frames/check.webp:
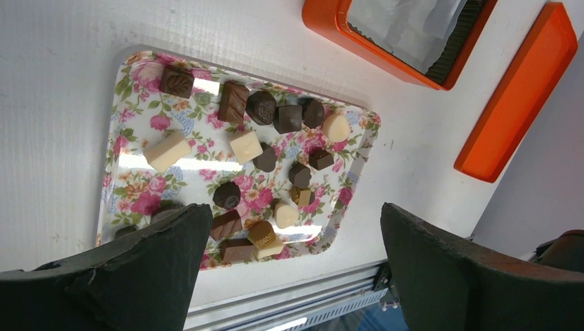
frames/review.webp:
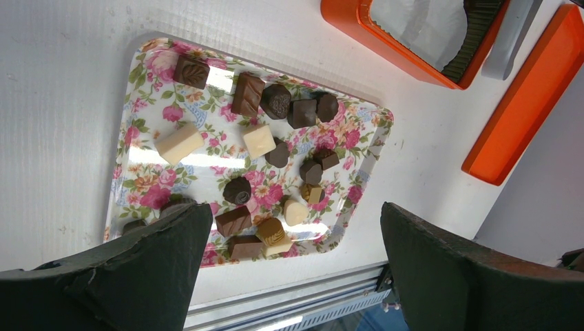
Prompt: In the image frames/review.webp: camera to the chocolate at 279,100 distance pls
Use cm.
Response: 27.6cm or so.

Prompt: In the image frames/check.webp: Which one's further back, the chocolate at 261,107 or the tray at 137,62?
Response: I'd go with the chocolate.

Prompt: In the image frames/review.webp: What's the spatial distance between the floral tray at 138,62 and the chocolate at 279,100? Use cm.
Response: That's roughly 11.8cm.

